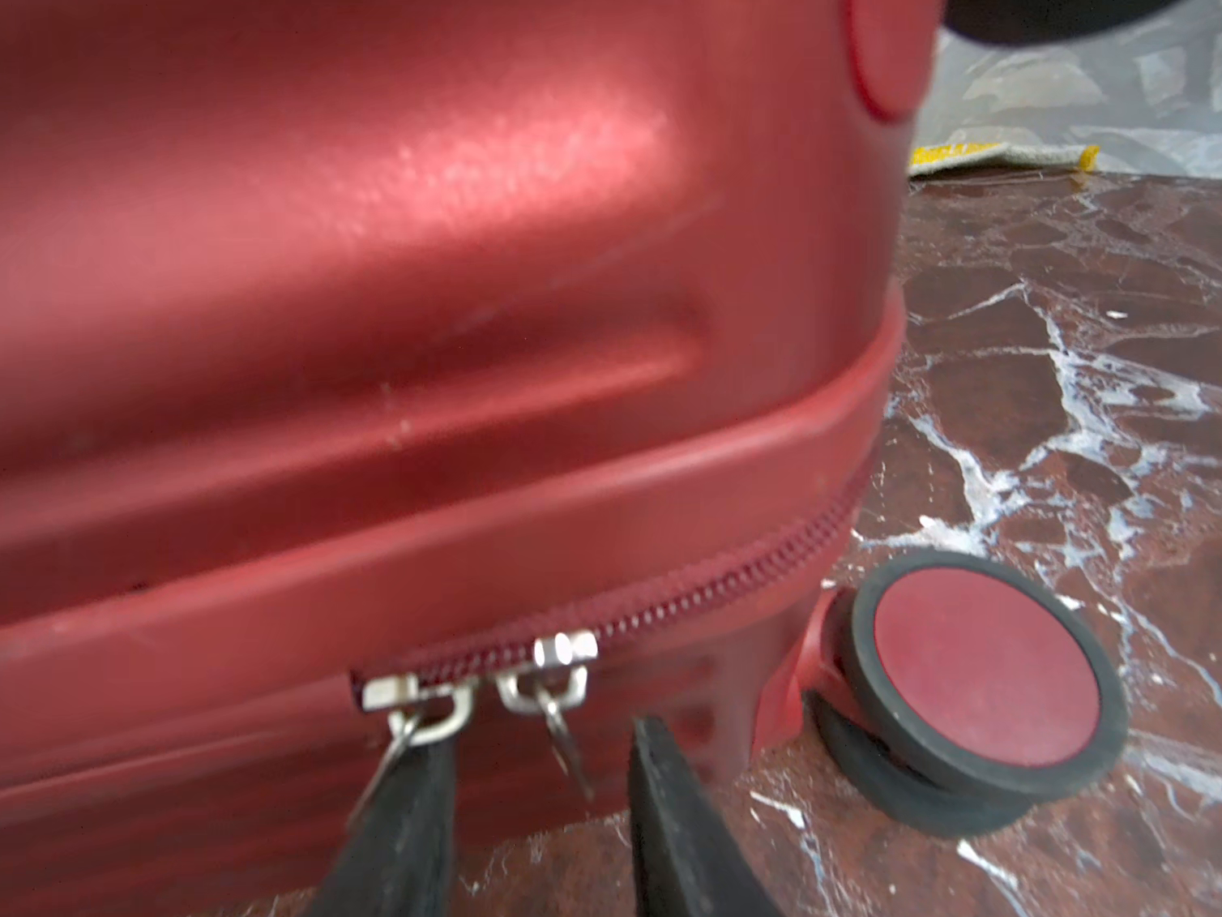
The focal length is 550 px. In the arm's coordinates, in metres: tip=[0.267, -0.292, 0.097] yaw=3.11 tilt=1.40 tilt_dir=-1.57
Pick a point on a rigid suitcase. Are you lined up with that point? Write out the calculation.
Rigid suitcase: at (271, 292)
Going straight down, the gripper lands at: (542, 745)
Gap right in the image ≈ -0.012 m
Gap up in the image ≈ 0.006 m
Image right, in the arm's axes = (cos(yaw), sin(yaw)) = (cos(3.11), sin(3.11)) = (-1.000, 0.032)
Image up, in the arm's axes = (-sin(yaw), cos(yaw)) = (-0.032, -1.000)
Move = gap right × image right + gap up × image up = -0.012 × (-1.000, 0.032) + 0.006 × (-0.032, -1.000) = (0.012, -0.006) m
Goal = tip + move = (0.267, -0.292) + (0.012, -0.006) = (0.279, -0.298) m
Distance to move = √(0.012² + (-0.006)²) = 0.013 m
Lined up (within 0.02 m)? 0.013 < 0.02, so yes
